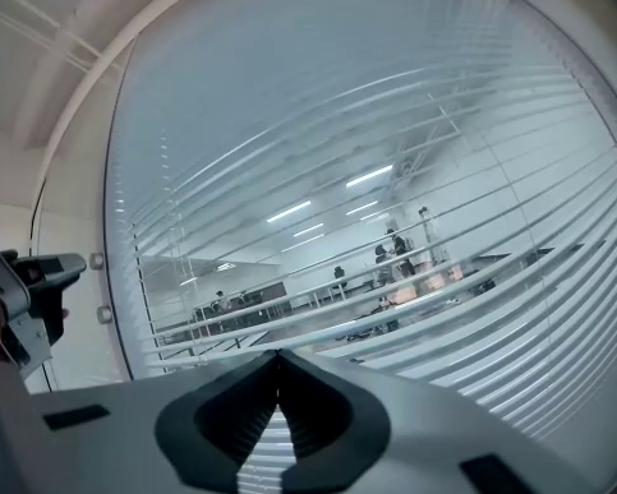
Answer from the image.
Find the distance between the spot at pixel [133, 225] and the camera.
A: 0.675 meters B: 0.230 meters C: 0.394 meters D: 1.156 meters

B

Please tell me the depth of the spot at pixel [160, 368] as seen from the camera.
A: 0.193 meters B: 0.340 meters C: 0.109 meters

A

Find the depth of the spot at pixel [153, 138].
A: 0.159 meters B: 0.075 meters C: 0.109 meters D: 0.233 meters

D

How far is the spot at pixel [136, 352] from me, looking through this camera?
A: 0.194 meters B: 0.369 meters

A

